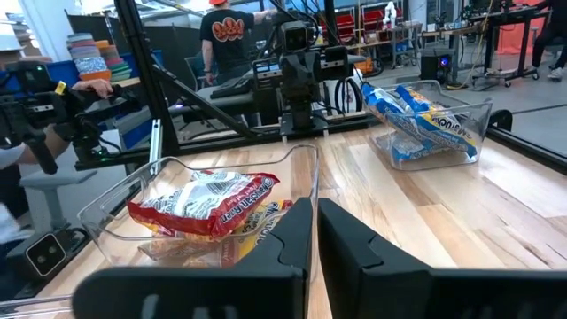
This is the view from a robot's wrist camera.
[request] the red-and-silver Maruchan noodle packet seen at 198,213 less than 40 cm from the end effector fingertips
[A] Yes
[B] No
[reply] A
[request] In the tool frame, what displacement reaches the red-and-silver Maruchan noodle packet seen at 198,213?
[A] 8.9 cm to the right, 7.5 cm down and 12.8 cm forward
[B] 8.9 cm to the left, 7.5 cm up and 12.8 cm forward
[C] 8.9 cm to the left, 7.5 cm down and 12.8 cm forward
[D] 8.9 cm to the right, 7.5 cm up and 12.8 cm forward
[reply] C
